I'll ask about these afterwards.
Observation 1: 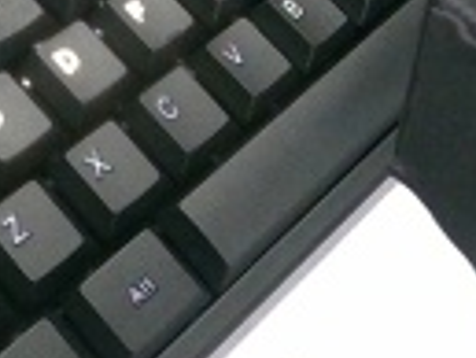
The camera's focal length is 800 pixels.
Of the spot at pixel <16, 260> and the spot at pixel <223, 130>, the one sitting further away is the spot at pixel <223, 130>.
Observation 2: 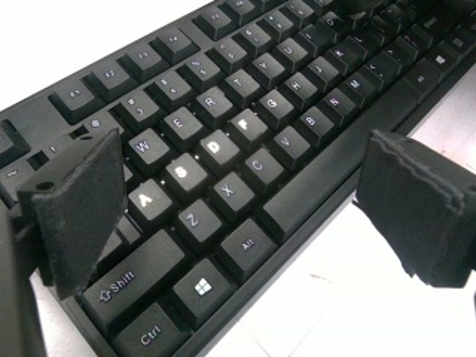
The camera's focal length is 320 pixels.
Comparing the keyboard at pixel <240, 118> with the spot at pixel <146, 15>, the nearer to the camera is the keyboard at pixel <240, 118>.
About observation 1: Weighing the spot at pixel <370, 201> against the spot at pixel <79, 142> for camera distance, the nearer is the spot at pixel <79, 142>.
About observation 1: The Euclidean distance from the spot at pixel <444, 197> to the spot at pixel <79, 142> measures 6 centimeters.
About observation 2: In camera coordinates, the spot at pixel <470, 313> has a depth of 15 centimeters.
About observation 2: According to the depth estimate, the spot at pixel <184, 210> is 13 centimeters from the camera.
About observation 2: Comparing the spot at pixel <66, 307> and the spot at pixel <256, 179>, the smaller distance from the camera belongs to the spot at pixel <66, 307>.
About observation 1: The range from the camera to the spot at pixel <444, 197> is 10 centimeters.
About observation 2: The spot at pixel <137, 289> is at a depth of 11 centimeters.
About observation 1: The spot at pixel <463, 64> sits 10 centimeters from the camera.
